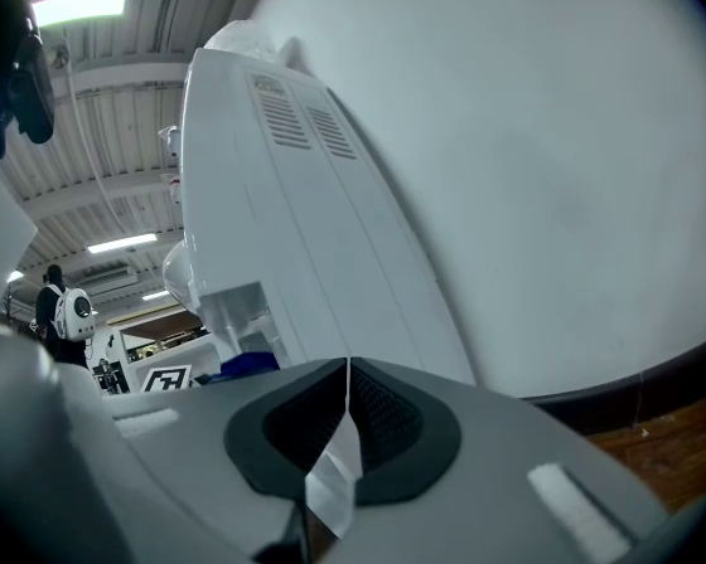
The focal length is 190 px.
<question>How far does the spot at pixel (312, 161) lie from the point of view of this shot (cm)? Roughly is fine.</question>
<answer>The depth is 19 centimeters.</answer>
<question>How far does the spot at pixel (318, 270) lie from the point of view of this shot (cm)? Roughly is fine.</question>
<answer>The depth is 15 centimeters.</answer>
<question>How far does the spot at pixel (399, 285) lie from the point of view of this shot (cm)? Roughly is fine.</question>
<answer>The depth is 22 centimeters.</answer>
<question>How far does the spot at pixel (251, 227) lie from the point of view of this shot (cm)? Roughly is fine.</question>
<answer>The depth is 13 centimeters.</answer>
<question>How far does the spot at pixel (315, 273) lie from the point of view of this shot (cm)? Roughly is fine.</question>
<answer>The depth is 15 centimeters.</answer>
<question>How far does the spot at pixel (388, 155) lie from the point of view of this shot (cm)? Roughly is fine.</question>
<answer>The depth is 28 centimeters.</answer>
